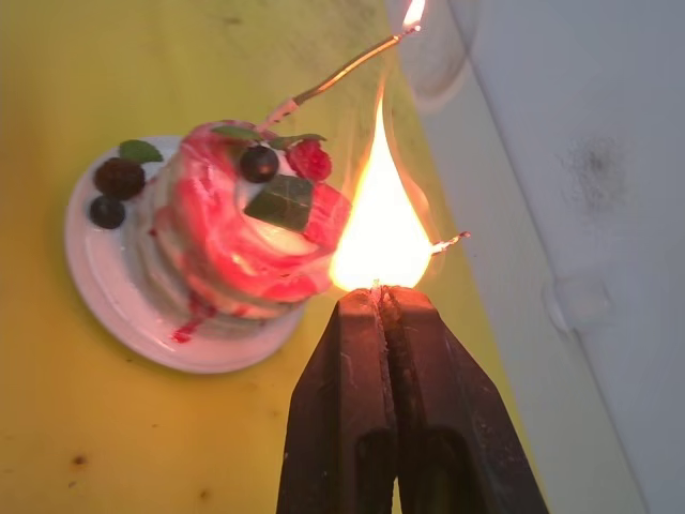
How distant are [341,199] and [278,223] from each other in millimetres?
32

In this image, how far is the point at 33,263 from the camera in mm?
161

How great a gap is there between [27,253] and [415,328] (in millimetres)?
161

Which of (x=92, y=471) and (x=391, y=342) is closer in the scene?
(x=391, y=342)

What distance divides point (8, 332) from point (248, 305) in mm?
86

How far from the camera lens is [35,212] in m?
0.167

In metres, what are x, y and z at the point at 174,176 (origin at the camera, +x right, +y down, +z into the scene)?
(-0.063, -0.029, 0.153)

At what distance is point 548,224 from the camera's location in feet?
2.056

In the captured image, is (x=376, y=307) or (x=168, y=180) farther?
(x=168, y=180)

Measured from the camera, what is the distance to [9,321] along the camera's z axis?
0.148 m

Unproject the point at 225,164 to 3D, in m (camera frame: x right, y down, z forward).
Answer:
(-0.045, -0.035, 0.158)

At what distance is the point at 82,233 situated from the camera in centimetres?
16.6

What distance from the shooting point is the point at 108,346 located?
6.64 inches

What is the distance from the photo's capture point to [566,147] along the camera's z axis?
61.7cm

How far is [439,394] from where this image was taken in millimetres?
63

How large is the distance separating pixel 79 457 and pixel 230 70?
23.9 cm

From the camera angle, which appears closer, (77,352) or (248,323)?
(77,352)
